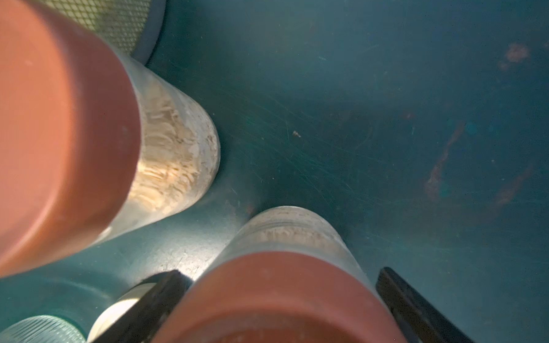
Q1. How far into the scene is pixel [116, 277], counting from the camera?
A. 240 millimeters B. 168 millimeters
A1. B. 168 millimeters

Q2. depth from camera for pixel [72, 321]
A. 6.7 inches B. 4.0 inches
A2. A. 6.7 inches

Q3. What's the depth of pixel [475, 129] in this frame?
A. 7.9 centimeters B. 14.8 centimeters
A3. B. 14.8 centimeters

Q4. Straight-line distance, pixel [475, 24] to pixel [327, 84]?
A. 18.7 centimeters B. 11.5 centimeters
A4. B. 11.5 centimeters

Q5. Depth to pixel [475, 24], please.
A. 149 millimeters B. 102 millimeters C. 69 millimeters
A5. A. 149 millimeters

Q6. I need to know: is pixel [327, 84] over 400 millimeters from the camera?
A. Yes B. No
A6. B. No

